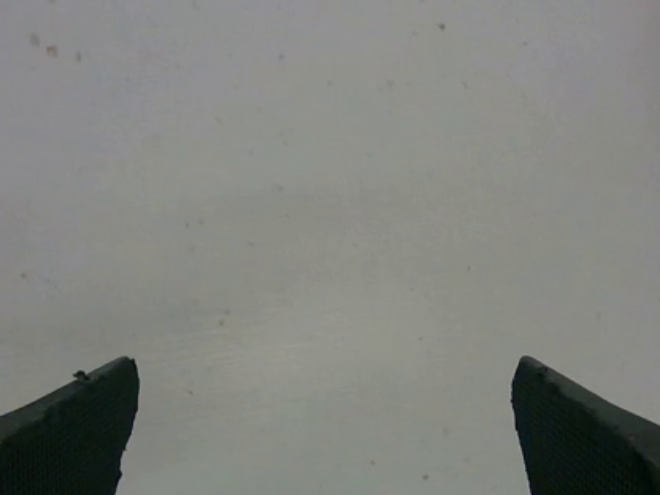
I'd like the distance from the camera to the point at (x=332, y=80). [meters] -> 0.412m.
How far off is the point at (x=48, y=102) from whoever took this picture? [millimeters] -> 351mm.
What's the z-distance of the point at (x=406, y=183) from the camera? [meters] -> 0.403m.
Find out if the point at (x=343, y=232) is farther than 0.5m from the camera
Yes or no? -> No.
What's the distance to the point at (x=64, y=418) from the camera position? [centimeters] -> 11.1cm.
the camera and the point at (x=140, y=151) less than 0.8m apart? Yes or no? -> Yes.
